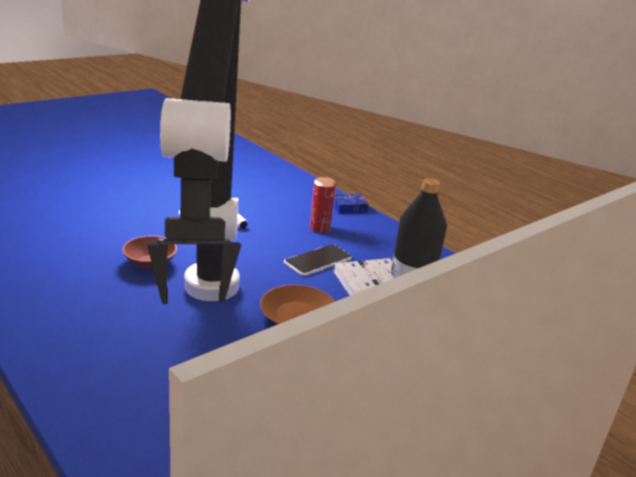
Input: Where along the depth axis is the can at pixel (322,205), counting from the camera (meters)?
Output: 1.58m
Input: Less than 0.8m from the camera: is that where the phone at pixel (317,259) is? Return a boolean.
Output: False
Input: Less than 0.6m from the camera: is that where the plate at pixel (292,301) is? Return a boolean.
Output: False
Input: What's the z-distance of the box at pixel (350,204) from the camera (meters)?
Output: 1.73m
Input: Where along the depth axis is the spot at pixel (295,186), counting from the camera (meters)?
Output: 1.87m
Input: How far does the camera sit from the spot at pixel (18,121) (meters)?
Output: 2.12m
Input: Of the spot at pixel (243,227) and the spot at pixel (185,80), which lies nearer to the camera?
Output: The spot at pixel (185,80)
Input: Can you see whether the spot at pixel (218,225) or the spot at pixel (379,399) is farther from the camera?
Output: The spot at pixel (218,225)
